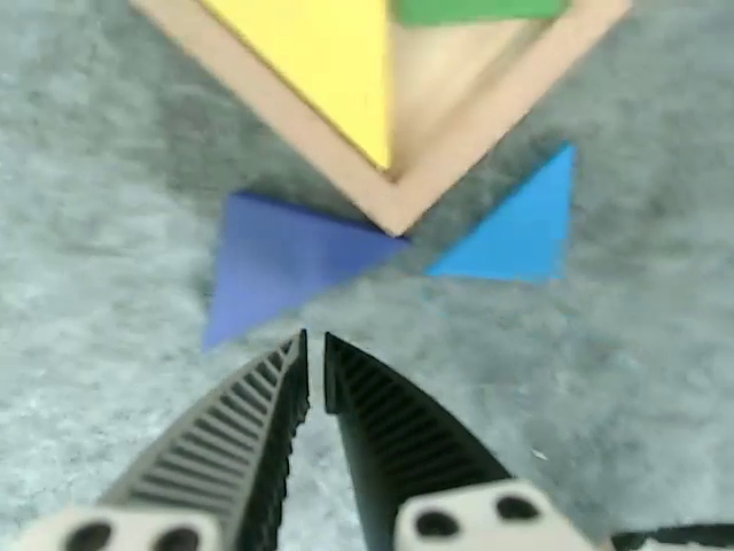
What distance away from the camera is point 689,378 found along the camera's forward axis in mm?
161

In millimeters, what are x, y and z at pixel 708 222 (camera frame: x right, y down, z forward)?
(93, -15, 142)

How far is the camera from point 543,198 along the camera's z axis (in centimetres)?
13.8

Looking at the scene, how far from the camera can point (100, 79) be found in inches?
5.14

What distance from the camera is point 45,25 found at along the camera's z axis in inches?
4.98

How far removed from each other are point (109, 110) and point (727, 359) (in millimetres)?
191

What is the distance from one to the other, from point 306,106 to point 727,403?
0.517 ft

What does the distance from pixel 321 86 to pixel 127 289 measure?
0.269 feet

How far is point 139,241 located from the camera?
0.146 meters

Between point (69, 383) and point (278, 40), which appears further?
point (69, 383)

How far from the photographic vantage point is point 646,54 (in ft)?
0.417

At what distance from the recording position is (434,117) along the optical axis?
13.1 centimetres

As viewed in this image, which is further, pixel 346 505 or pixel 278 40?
pixel 346 505

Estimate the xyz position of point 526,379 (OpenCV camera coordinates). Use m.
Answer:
(0.050, 0.032, 0.162)

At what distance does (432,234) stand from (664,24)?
75mm

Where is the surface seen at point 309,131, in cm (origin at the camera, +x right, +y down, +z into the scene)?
(-1.4, -3.6, 12.7)

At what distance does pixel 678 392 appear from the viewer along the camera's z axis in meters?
0.163

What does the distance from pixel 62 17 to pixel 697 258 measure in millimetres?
178

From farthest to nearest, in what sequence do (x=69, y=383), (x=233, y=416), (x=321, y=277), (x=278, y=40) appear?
1. (x=69, y=383)
2. (x=321, y=277)
3. (x=278, y=40)
4. (x=233, y=416)

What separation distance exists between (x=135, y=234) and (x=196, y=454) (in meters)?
0.081

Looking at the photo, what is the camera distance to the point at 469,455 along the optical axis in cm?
8.7

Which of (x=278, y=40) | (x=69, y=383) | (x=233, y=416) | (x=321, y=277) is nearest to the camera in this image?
(x=233, y=416)

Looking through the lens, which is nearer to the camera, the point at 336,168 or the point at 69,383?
the point at 336,168
